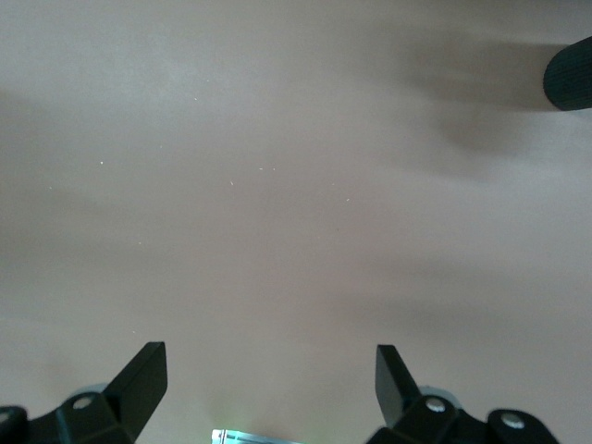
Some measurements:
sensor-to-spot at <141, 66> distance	56 cm
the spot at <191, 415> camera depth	70 cm
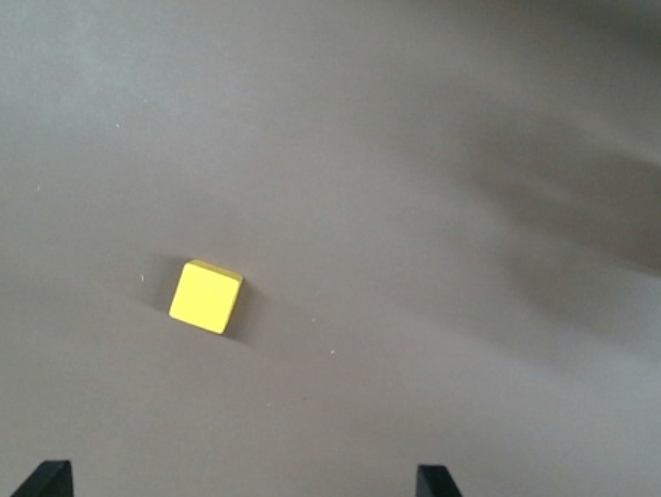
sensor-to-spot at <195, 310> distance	50 cm
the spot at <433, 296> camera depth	56 cm
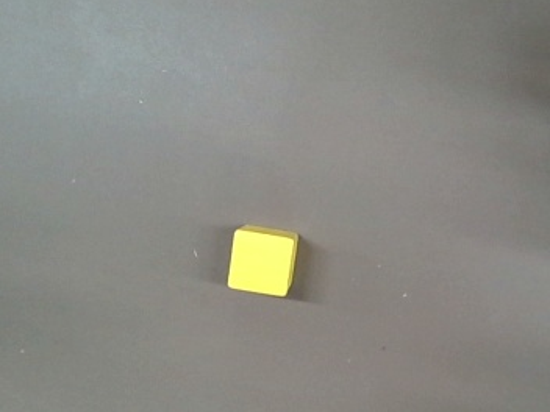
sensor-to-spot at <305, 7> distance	53 cm
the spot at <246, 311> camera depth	56 cm
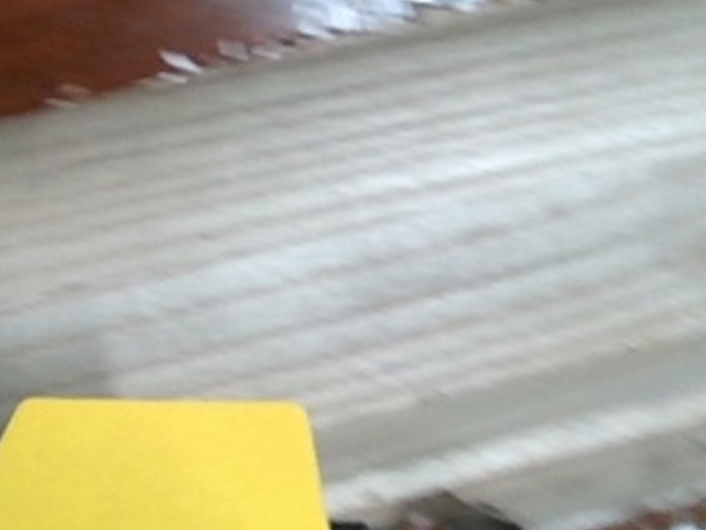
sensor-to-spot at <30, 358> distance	28 cm
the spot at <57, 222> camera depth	28 cm
